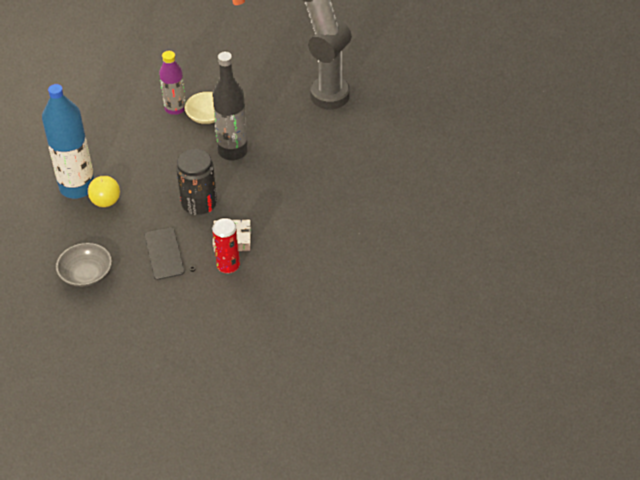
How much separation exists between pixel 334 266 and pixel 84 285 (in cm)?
56.5

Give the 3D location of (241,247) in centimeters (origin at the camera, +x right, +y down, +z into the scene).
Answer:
(-18.1, 1.7, 279.2)

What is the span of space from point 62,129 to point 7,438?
715 millimetres

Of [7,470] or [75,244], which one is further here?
[75,244]

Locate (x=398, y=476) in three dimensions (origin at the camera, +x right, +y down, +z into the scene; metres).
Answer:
(0.156, 0.470, 2.404)

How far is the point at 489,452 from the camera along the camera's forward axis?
2.439 metres

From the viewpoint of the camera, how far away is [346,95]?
3108 millimetres

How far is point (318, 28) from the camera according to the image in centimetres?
295.9

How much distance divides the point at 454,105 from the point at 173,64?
72.8 centimetres

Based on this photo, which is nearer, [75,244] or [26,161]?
[75,244]

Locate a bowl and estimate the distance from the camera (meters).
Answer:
(201, 108), 3.120 meters

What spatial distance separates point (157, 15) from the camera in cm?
338.2

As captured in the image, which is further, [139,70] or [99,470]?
[139,70]

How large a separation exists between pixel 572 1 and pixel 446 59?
1.468 ft

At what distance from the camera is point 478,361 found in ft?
8.490

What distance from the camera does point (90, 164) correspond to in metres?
2.889

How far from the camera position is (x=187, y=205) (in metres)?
2.855

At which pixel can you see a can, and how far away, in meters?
[226, 245], 2.680 meters

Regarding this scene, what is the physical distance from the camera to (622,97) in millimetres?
3141
